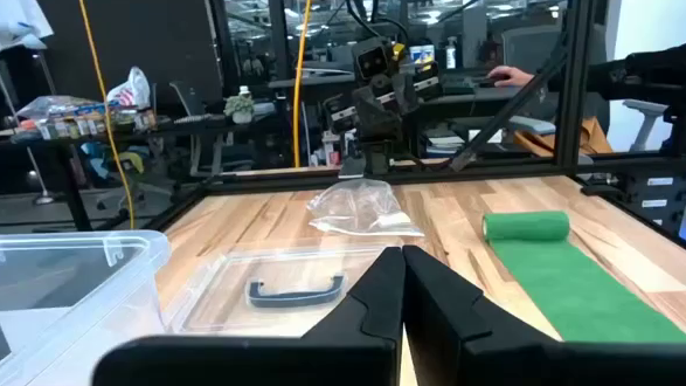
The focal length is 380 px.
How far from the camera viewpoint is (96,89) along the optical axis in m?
3.359

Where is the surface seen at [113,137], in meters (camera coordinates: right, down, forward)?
(-1.266, -0.306, 2.135)

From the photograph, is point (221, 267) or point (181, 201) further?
point (181, 201)

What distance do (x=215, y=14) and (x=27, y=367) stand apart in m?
3.693

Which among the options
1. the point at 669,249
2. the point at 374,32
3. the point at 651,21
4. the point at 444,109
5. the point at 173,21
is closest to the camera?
the point at 669,249

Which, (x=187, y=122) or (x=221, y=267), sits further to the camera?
(x=187, y=122)

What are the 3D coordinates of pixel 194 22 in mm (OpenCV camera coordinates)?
(-1281, -1470, 3327)

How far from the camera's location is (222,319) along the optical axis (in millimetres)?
392

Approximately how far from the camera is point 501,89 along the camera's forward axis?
1238 millimetres

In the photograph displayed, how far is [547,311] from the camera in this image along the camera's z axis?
1.123ft

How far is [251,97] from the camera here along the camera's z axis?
2.126m

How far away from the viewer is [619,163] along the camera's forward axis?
0.684 m

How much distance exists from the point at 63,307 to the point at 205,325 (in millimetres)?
152

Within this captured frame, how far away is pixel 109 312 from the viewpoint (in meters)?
0.180

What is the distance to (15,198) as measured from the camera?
149.62 inches

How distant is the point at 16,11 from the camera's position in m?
3.142

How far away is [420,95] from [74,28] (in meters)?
3.755

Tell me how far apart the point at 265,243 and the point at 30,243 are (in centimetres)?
32.0

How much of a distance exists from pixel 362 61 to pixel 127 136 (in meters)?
1.994

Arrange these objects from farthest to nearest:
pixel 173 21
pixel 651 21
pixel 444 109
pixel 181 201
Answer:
pixel 173 21 → pixel 651 21 → pixel 444 109 → pixel 181 201

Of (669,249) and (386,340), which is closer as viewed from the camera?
(386,340)

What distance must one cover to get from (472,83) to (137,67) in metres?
3.120

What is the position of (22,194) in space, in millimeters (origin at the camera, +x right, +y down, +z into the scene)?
(-3079, 19, 3725)
